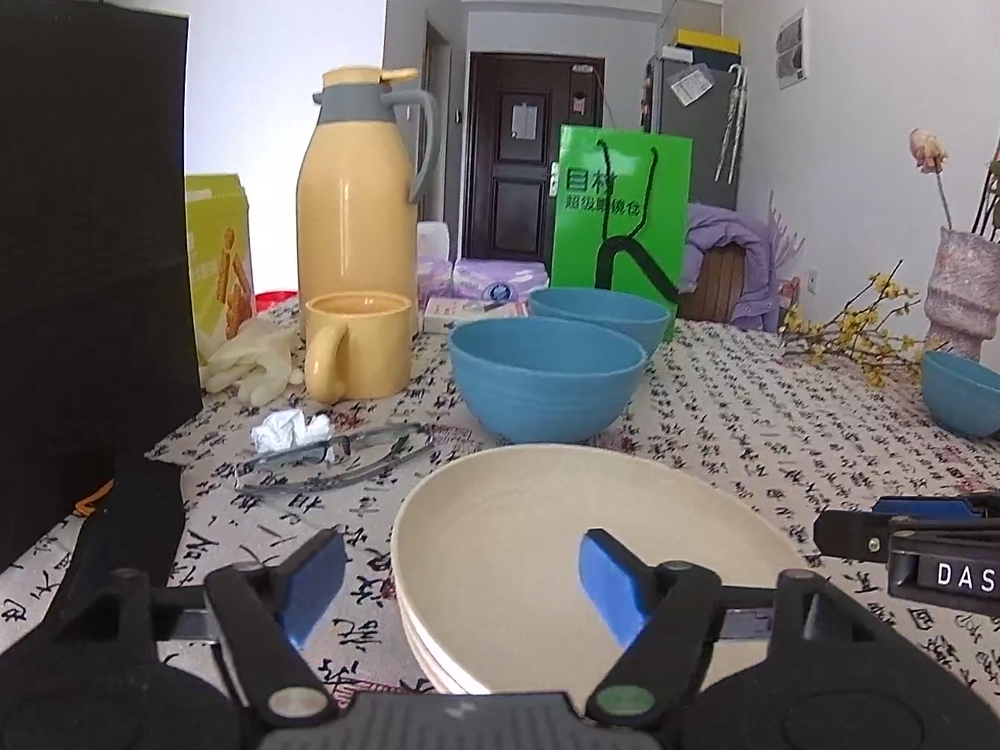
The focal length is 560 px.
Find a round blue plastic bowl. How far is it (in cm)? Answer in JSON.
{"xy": [534, 378], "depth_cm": 34.9}
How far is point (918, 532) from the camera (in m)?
0.13
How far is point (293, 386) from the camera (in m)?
0.50
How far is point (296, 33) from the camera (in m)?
2.47
